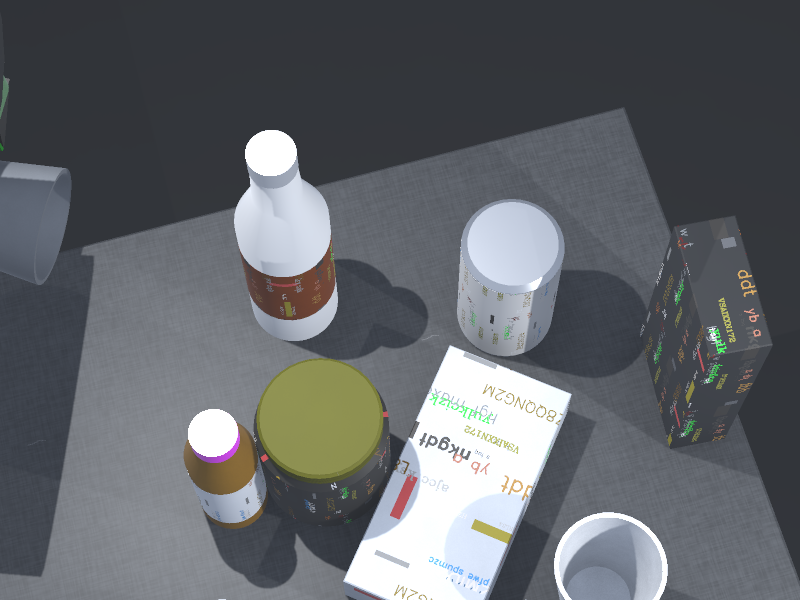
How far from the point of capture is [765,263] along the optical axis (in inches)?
82.33

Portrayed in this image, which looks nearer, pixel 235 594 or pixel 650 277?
pixel 235 594

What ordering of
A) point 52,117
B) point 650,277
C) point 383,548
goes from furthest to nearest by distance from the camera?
point 52,117, point 650,277, point 383,548

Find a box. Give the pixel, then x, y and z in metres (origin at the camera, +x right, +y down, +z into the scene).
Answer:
[704,331], at (0.179, 0.018, 1.072)

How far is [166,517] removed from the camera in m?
1.220

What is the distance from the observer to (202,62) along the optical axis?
2194mm

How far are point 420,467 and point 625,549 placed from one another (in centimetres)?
14.2

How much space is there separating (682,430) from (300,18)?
1.145m

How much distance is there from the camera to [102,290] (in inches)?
50.47

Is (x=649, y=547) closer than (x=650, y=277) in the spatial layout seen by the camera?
Yes

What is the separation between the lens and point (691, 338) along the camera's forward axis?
110.7cm

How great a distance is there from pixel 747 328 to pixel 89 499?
455mm

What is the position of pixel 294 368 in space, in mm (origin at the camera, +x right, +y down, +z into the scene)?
(-66, 43, 1144)

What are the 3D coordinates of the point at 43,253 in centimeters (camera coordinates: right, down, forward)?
(-24.0, -3.1, 123.2)

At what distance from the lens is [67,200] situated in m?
1.232

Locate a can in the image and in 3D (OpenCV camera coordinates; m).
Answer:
[509, 276], at (0.069, -0.015, 1.151)

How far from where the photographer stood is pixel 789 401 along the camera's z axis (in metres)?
2.029

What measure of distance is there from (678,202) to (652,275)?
2.807ft

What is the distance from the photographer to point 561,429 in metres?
1.241
